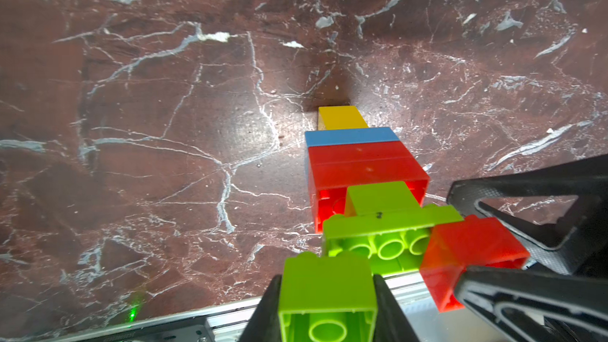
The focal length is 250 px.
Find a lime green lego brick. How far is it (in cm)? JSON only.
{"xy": [384, 196], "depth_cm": 12.0}
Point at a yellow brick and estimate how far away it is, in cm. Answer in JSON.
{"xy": [336, 117], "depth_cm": 19.3}
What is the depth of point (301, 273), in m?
0.085
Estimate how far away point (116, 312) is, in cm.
28.9
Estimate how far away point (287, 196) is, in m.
0.254
